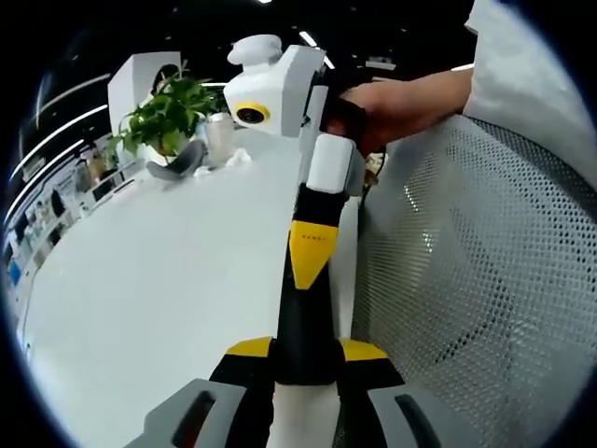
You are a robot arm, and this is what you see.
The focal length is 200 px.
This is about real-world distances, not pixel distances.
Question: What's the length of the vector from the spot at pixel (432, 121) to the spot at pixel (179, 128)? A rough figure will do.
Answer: Measured point to point, the spot at pixel (432, 121) and the spot at pixel (179, 128) are 57 centimetres apart.

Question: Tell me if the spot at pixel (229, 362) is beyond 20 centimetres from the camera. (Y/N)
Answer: N

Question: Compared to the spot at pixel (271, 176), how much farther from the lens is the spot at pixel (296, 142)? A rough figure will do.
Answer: The camera's distance to the spot at pixel (296, 142) is greater than its distance to the spot at pixel (271, 176) by 25 centimetres.

